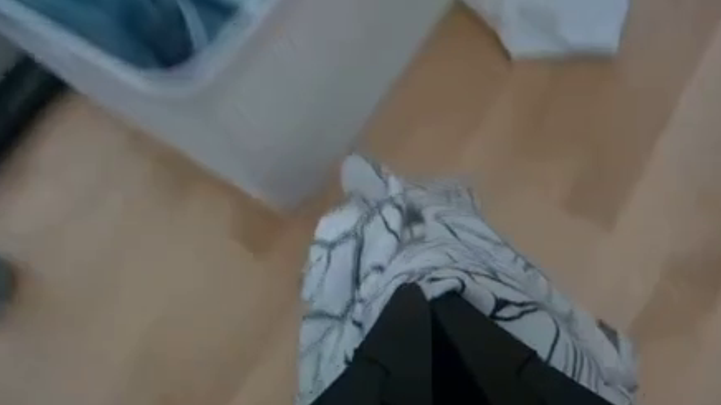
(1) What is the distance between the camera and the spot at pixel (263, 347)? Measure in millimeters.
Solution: 395 millimeters.
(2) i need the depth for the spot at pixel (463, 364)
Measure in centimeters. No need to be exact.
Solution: 7 centimeters.
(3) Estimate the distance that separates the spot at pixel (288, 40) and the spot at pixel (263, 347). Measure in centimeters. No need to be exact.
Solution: 23 centimeters.
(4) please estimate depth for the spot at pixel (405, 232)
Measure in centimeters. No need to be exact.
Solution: 12 centimeters.
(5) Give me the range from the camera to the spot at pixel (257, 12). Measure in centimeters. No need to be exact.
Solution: 22 centimeters.
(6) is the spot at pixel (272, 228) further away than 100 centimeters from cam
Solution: No.
